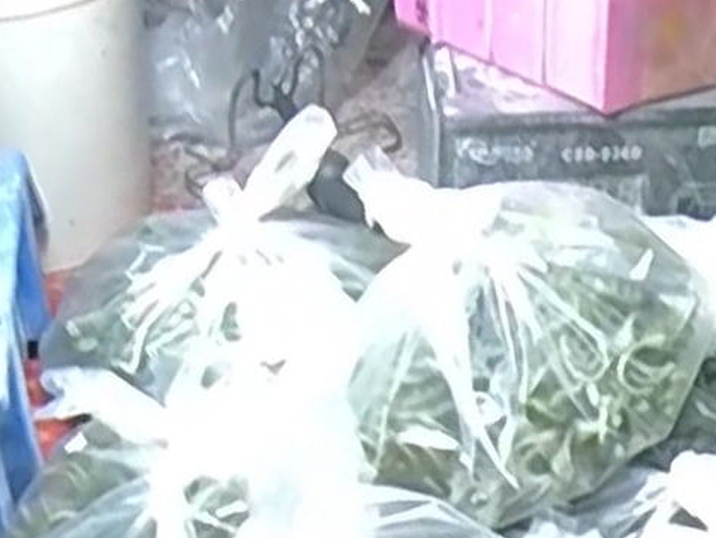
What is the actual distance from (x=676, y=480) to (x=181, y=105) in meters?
0.34

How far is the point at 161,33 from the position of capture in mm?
556

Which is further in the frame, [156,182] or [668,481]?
[156,182]

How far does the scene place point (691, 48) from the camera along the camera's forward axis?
39.3cm

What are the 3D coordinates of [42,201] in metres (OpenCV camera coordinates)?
(-0.125, -0.027, 0.458)

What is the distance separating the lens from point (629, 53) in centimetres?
38.3

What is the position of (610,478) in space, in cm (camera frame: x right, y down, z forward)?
(6.5, 5.4, 30.3)

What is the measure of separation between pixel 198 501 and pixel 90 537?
0.03 m

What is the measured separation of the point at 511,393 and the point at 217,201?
14.3cm

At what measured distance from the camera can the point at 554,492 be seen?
11.84 inches

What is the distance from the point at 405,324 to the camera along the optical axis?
12.30 inches

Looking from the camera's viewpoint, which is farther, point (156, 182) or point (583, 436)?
point (156, 182)

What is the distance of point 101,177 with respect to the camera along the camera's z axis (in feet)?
1.59

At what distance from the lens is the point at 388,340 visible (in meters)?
0.31

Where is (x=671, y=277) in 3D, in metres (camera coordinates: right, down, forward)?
(0.085, 0.002, 0.316)

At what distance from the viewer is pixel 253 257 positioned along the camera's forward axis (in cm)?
39.3

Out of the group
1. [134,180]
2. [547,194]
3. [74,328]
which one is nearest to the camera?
[547,194]

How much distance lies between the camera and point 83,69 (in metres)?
0.45

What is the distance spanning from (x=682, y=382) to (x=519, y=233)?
0.06 m

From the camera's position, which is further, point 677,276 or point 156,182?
point 156,182

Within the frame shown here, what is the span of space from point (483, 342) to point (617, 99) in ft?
0.40

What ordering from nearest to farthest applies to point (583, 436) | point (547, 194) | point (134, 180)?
point (583, 436) → point (547, 194) → point (134, 180)
